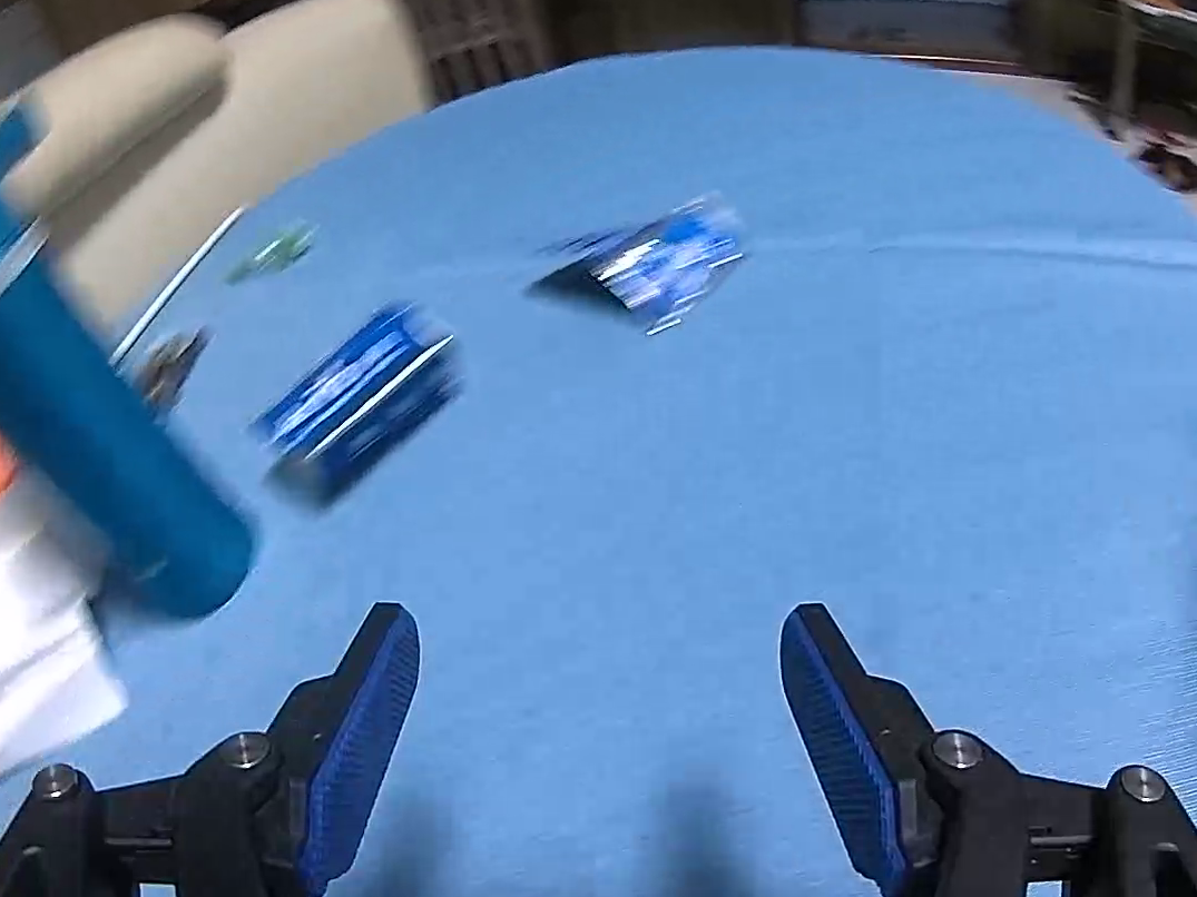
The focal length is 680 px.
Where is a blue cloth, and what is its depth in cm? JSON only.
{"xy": [988, 406], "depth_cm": 26.1}
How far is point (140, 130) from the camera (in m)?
0.556
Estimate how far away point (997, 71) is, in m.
2.079
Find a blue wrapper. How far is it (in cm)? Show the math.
Pixel: (388, 376)
Endpoints: (328, 357), (399, 439)
Apparent size = sqrt((399 - 328)^2 + (439 - 357)^2) = 108 px
Actual size: about 4.9 cm
Distance from the camera = focal length * actual size / apparent size = 680 * 4.9 / 108 = 30.9 cm
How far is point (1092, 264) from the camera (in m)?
0.311
